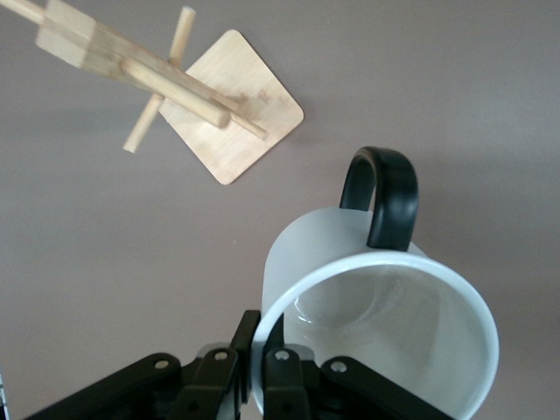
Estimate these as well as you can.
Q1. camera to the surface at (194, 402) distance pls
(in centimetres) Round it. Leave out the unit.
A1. 9

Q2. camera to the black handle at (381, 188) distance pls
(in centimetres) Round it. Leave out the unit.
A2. 12

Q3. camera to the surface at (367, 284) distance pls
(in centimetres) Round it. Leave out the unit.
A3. 20

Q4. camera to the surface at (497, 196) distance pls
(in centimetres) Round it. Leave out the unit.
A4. 49

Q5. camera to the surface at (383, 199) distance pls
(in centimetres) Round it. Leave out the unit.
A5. 12

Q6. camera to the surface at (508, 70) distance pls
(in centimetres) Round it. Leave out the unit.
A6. 46

